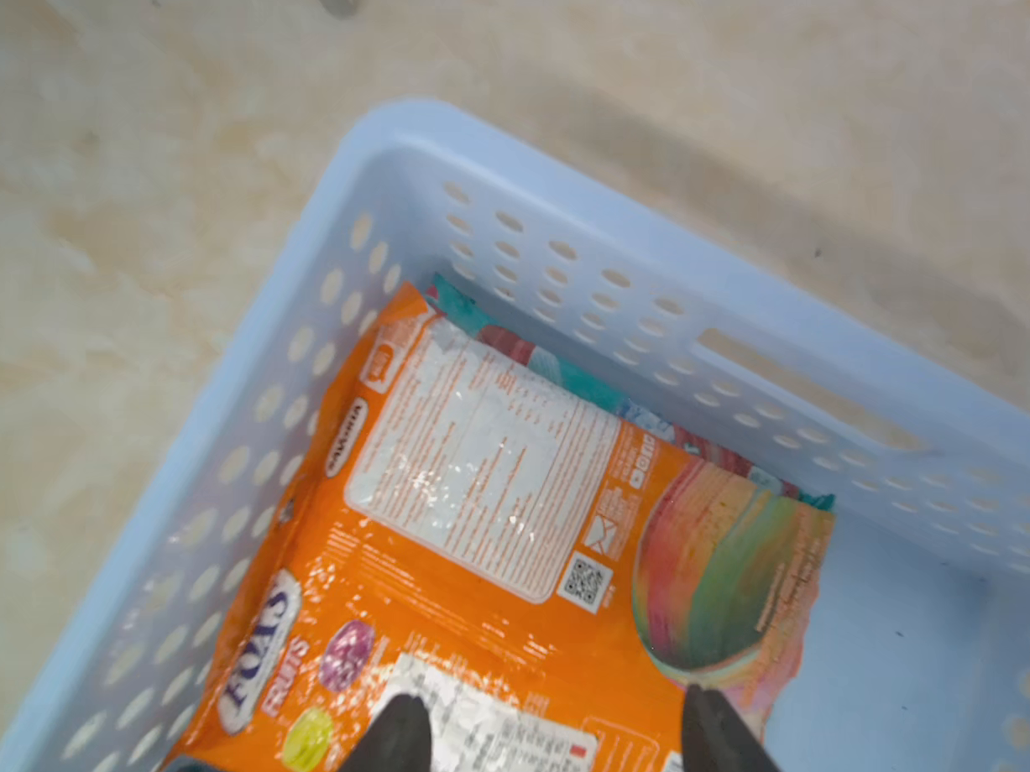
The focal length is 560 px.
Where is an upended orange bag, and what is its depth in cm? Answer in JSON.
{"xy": [510, 563], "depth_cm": 15.4}
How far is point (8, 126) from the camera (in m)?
0.197
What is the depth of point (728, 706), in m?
0.085
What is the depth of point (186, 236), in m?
0.197
